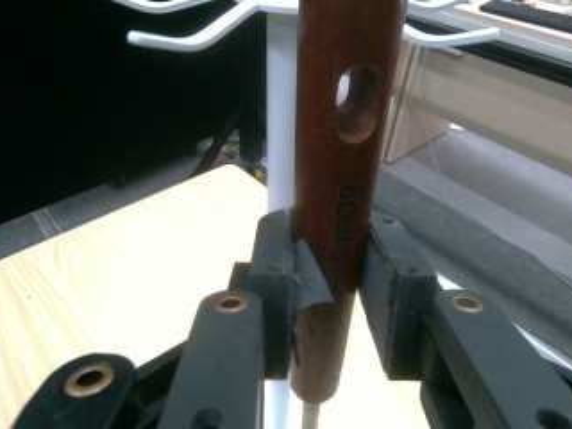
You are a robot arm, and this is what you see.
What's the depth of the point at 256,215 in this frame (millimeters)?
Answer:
about 653 millimeters
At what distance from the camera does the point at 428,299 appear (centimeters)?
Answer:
about 7.4 centimeters
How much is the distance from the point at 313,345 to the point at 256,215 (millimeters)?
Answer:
about 547 millimeters
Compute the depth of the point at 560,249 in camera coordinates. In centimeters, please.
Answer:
about 148.7 centimeters
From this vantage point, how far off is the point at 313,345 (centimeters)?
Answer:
about 11.1 centimeters
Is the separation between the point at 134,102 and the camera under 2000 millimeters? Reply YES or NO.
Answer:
YES
